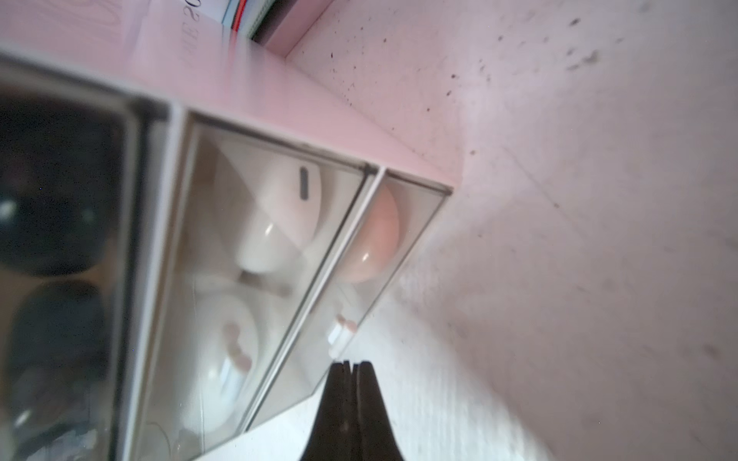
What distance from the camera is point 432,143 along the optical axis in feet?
0.371

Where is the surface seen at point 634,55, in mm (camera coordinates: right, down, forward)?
(77, -45, 71)

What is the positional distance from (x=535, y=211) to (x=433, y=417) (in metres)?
0.091

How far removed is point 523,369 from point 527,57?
101 mm

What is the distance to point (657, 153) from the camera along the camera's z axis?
2.69 inches

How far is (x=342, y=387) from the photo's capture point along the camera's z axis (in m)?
0.079

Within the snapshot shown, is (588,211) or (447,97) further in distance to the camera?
(447,97)

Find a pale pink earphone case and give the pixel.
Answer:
(379, 235)

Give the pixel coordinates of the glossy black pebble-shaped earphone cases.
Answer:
[52,199]

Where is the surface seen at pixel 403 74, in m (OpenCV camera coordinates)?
(0.022, -0.069, 0.123)

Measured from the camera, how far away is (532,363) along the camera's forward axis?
89mm

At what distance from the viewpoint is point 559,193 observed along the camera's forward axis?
8.3 centimetres

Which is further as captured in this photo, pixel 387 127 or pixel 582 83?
pixel 387 127

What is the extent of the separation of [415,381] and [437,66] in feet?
0.434

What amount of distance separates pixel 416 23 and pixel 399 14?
0.013 metres

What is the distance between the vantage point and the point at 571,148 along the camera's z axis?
0.081 meters

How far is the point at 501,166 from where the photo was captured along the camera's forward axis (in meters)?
0.094

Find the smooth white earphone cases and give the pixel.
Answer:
[276,215]

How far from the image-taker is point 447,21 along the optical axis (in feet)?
0.355

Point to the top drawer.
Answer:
(131,239)
